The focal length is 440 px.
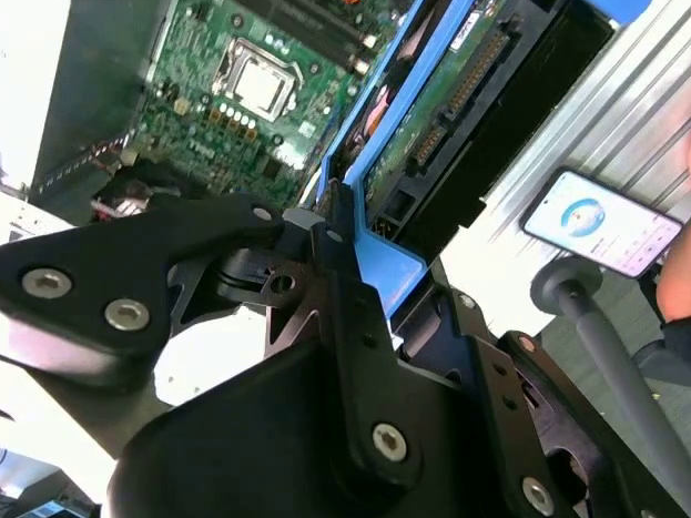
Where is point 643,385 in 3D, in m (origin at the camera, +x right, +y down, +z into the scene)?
(0.291, 0.123, 0.425)

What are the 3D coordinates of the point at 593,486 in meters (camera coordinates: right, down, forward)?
(0.051, 0.047, 0.089)

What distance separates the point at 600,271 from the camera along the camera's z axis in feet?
1.632

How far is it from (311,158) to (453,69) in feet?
1.050

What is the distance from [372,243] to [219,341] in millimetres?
494

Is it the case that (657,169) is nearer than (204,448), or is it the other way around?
(204,448)

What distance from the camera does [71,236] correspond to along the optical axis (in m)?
0.076

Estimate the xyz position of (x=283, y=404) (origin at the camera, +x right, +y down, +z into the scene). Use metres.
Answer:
(-0.010, 0.024, 0.071)

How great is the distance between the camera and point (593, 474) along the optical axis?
0.299ft

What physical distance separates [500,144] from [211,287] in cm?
8.5

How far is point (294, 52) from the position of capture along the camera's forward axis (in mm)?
381

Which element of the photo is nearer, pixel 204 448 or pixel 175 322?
pixel 204 448

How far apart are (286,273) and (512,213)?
1.357 ft

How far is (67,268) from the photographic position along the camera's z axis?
7.0 centimetres

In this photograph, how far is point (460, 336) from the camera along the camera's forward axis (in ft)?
0.358

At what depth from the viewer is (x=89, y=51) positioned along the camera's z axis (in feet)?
0.944

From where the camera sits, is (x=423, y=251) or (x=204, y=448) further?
(x=423, y=251)

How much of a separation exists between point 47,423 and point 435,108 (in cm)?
11.2

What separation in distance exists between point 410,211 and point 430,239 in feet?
0.035

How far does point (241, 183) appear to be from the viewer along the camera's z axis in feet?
1.465

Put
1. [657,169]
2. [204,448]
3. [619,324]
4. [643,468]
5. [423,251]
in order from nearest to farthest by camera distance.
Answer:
[204,448], [643,468], [423,251], [657,169], [619,324]

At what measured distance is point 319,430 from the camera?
0.070 metres

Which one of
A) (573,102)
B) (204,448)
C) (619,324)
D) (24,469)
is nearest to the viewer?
(204,448)
